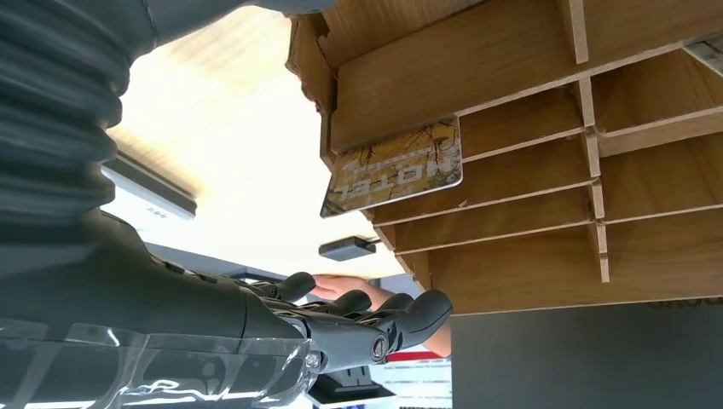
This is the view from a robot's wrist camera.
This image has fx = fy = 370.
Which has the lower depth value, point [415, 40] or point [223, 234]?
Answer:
point [415, 40]
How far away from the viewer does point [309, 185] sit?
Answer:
approx. 36.5cm
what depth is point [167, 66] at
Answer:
approx. 22.3cm
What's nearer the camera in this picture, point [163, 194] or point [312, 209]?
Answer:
point [163, 194]
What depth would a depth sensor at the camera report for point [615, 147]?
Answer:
approx. 15.9cm
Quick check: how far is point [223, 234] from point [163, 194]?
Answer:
approx. 15.8cm
